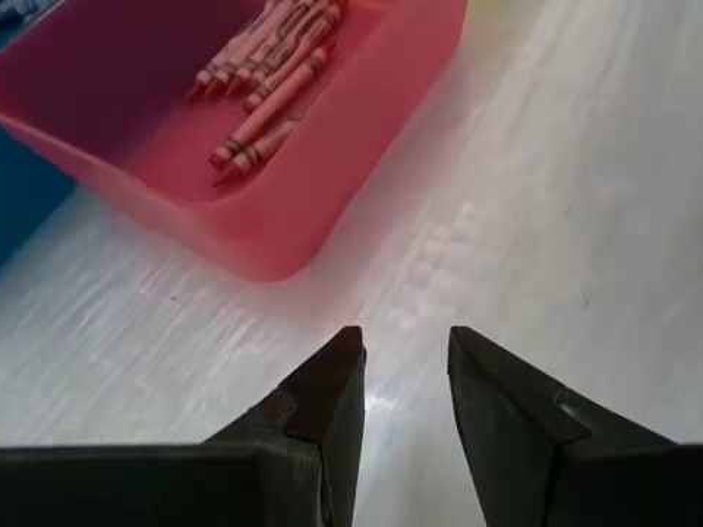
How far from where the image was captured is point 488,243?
7.34 inches

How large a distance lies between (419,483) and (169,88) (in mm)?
218

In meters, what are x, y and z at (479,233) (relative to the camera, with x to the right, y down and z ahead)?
(0.051, -0.012, 0.189)

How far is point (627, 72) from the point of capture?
0.222 meters

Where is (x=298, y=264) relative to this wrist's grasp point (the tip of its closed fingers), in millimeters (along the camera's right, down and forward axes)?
(-33, -20, 77)

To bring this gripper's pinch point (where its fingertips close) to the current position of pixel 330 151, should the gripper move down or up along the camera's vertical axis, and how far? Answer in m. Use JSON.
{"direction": "up", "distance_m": 0.059}

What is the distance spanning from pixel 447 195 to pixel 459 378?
0.119 m

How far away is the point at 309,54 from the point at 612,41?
152 millimetres

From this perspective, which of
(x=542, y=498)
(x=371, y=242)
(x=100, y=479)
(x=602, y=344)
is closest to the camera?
(x=100, y=479)

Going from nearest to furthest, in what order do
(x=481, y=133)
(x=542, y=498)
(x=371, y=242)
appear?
(x=542, y=498) < (x=371, y=242) < (x=481, y=133)

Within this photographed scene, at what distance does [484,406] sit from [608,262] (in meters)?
0.123

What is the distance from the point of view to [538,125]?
213mm

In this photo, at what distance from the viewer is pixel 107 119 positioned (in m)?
0.220

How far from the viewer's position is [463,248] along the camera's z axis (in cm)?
18.7

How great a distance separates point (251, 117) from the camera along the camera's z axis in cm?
22.3

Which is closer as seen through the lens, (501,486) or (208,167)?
(501,486)

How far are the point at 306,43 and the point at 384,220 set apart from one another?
4.42 inches

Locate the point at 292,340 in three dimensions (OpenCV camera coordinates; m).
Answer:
(-0.022, 0.029, 0.177)

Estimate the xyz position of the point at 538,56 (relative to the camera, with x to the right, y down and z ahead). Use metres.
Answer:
(0.093, -0.103, 0.235)

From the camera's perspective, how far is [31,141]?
0.543ft

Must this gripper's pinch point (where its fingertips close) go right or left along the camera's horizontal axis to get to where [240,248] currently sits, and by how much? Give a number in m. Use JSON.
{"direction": "left", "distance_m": 0.048}

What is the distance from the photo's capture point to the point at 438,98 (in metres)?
0.229

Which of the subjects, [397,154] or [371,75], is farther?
[397,154]

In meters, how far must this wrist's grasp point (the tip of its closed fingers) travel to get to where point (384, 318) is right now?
0.068

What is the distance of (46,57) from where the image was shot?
0.614ft

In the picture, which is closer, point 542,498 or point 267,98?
point 542,498

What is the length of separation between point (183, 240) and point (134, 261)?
32mm
